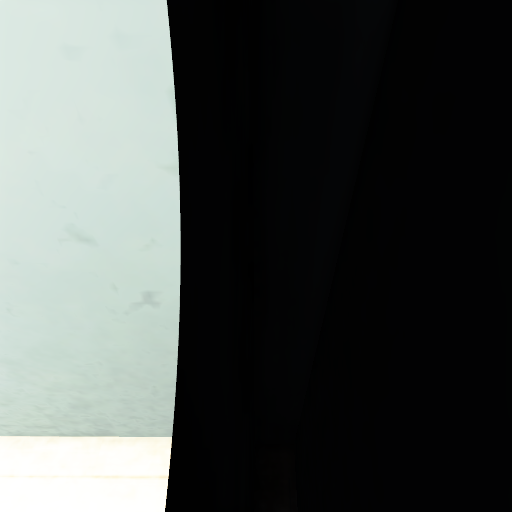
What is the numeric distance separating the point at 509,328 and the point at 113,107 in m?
0.40

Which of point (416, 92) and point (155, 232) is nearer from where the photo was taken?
point (416, 92)

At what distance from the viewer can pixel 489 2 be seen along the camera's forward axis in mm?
196

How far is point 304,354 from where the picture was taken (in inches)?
30.50

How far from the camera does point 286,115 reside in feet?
1.31

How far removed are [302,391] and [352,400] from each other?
0.46 m

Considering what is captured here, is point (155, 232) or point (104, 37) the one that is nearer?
point (104, 37)

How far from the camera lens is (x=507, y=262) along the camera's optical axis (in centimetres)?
18.2

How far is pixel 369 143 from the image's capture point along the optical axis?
1.328ft

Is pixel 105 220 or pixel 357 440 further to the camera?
pixel 105 220

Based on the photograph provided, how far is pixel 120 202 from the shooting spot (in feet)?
1.68

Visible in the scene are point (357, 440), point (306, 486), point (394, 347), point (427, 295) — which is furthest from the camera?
point (306, 486)

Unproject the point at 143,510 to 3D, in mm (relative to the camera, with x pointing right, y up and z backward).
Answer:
(-311, -703, -1083)

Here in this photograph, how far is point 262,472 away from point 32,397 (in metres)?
0.66

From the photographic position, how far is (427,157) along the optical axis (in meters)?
0.27

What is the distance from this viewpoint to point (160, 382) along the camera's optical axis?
920mm

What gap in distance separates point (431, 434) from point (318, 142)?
0.967ft

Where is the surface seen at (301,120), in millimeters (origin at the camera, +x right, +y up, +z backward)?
(47, 140, -404)

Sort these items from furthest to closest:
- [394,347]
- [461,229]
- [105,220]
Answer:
[105,220]
[394,347]
[461,229]

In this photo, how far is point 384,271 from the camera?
0.36 m

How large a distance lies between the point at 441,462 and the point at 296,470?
99.8cm

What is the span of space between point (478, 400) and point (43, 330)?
29.82 inches

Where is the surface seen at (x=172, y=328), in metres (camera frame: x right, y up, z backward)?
(-0.158, -0.137, -0.742)
